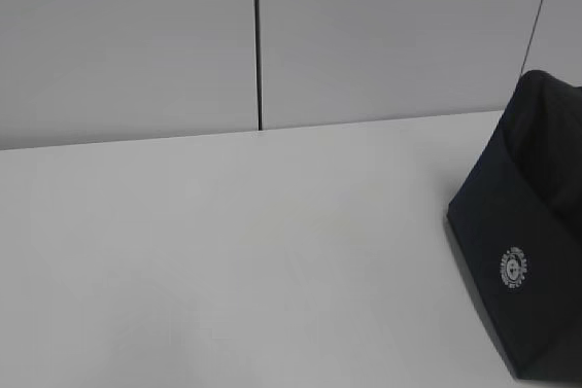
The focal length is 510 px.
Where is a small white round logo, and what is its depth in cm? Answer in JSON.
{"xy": [513, 269], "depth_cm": 41.7}
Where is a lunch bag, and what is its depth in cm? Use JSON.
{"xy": [552, 239], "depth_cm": 37.6}
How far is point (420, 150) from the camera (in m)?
0.677
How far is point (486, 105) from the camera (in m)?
0.747
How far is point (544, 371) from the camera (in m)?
0.391
